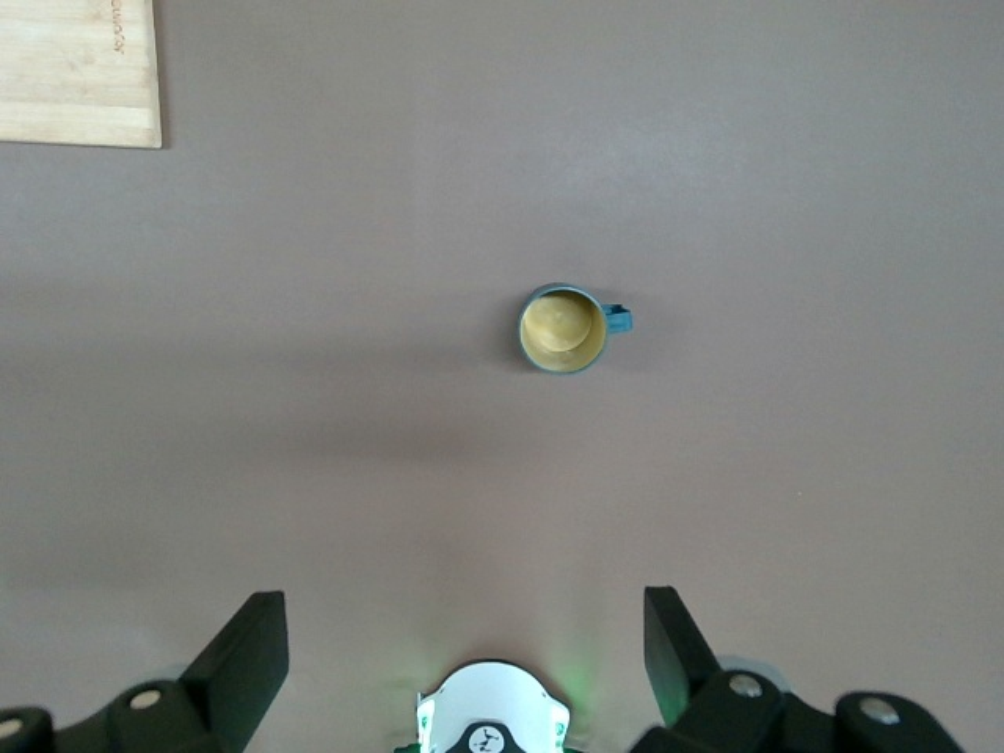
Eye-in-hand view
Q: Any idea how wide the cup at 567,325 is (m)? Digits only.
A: 0.094
